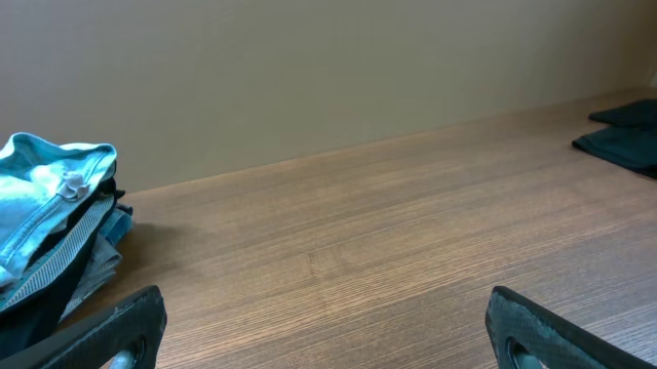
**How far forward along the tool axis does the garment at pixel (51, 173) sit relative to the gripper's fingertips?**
22 cm

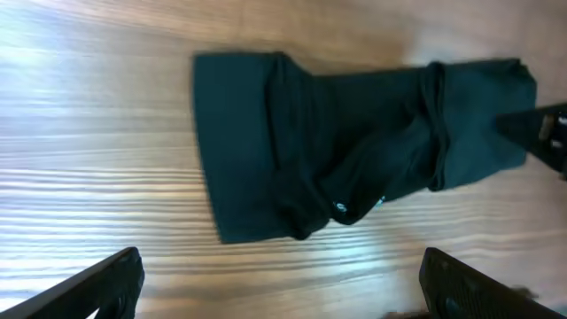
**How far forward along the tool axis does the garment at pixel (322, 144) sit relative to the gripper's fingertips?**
21 cm

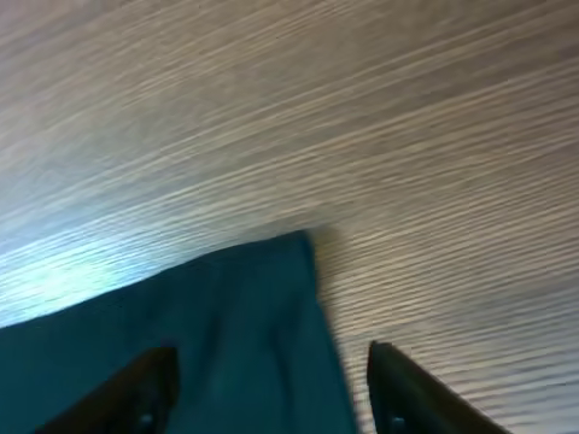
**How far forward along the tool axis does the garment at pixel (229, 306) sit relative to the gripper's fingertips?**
8 cm

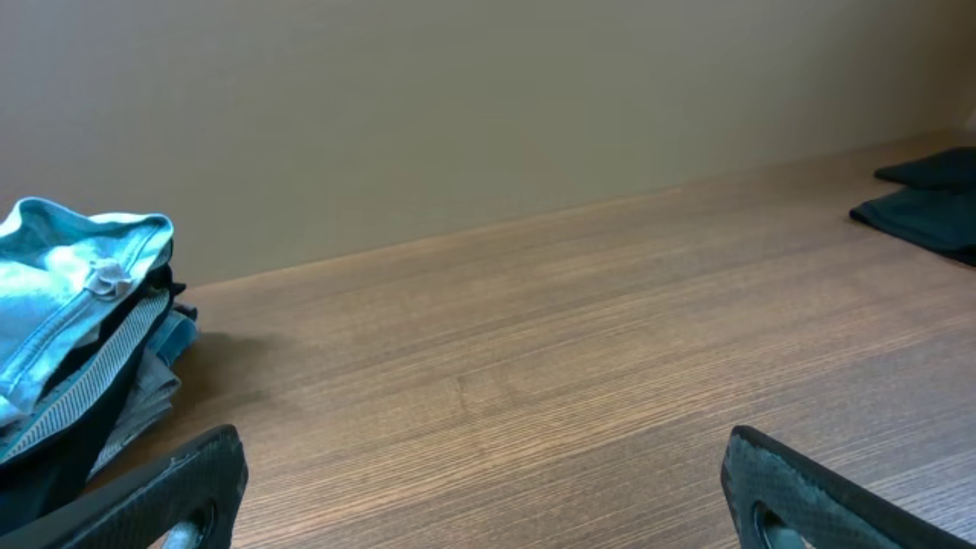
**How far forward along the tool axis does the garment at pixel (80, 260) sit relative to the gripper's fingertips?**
22 cm

